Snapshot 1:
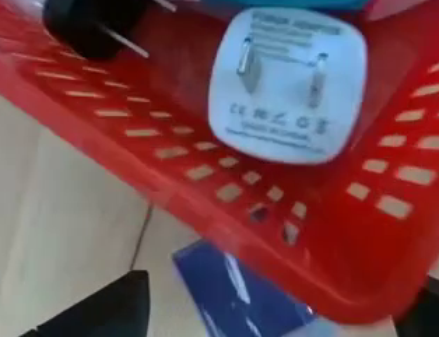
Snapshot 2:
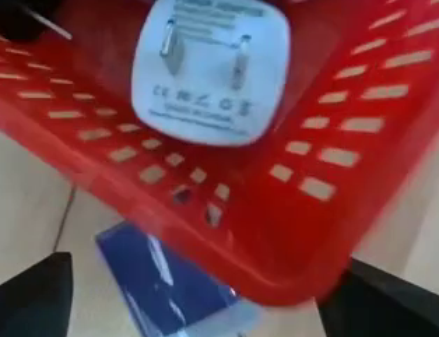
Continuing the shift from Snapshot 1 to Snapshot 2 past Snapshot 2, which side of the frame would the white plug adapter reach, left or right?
left

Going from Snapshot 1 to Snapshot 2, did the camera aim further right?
yes

